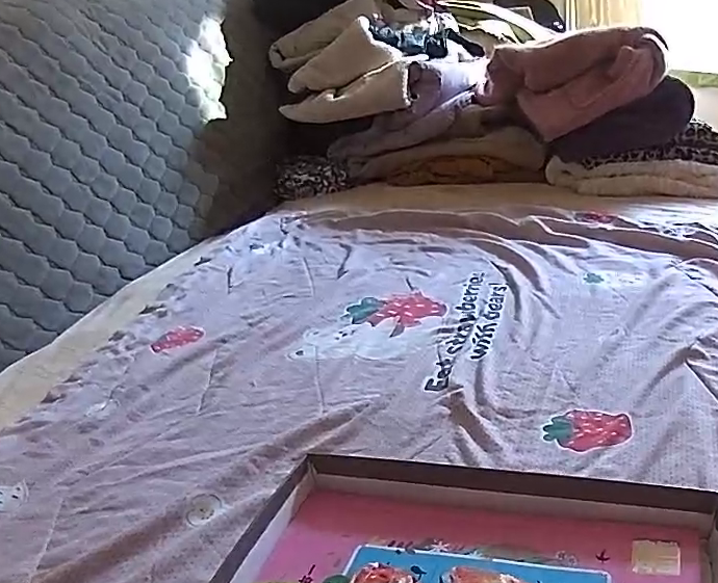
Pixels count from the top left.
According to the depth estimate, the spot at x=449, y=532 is 397 mm from the camera.
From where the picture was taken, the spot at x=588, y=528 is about 374 mm away.
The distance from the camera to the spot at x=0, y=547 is 443 mm.
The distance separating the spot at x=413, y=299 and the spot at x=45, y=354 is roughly 506 mm.
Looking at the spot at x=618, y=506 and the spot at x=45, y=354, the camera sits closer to the spot at x=618, y=506.
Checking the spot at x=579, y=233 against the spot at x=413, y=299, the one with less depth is the spot at x=413, y=299.
